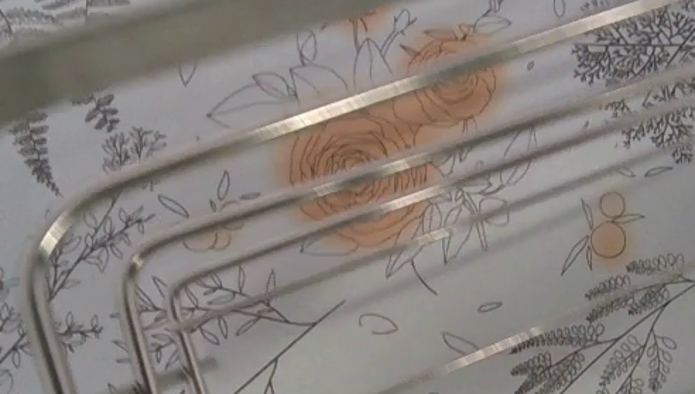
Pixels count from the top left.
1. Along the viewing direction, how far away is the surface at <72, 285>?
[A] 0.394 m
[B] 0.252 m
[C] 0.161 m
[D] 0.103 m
C
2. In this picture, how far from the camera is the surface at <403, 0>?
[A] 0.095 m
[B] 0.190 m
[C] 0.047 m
B
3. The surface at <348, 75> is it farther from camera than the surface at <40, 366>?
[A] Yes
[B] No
A
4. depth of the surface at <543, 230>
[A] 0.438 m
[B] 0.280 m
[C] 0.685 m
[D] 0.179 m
D
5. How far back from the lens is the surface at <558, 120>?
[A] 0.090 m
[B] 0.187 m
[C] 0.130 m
B
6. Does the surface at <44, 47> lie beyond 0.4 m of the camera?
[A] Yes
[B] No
B
